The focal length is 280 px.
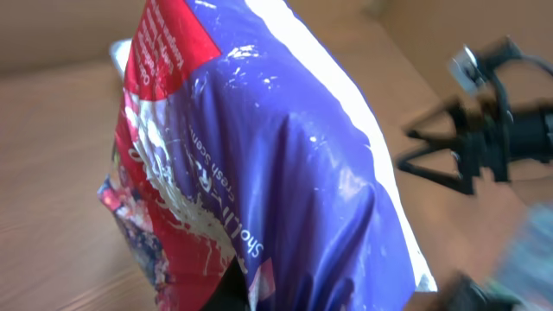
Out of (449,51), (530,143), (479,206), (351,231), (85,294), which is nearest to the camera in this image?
(351,231)

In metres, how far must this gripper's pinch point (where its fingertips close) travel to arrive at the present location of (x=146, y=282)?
0.396

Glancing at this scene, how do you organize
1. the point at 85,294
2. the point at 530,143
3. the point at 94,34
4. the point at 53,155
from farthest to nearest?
the point at 94,34, the point at 53,155, the point at 85,294, the point at 530,143

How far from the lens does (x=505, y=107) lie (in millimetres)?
280

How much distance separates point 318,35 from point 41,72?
65.2 cm

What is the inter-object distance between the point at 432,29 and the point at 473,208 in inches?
21.90

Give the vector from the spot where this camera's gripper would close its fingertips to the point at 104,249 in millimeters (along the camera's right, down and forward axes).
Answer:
(-252, 101, 309)

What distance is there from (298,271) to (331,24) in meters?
0.918

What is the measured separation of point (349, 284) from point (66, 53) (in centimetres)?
61.9

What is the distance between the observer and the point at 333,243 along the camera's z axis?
65 millimetres

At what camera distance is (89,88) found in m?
0.495

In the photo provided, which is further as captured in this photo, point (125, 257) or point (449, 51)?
point (449, 51)

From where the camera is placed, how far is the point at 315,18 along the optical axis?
82.5 cm

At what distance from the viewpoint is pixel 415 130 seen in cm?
38.6

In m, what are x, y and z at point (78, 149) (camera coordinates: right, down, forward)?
(-0.321, -0.010, 0.447)

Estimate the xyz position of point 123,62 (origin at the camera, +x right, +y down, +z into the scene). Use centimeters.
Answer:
(-24.9, -15.2, 45.0)

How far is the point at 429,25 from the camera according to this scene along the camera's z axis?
2.881 feet

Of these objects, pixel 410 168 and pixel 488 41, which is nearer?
pixel 410 168

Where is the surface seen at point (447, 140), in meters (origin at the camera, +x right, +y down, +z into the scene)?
(0.169, -0.016, 0.278)

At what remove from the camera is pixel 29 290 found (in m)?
0.357

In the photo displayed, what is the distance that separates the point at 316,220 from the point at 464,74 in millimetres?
296

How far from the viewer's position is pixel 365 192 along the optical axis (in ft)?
0.233

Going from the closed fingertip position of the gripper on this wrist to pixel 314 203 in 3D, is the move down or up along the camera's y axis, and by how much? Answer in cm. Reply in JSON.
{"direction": "up", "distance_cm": 2.2}

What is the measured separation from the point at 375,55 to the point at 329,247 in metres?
0.928

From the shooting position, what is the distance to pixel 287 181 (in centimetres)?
7.4

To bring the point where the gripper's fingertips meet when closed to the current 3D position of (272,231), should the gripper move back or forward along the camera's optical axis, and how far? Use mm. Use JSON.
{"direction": "back", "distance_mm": 23}

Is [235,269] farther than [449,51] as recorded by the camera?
No
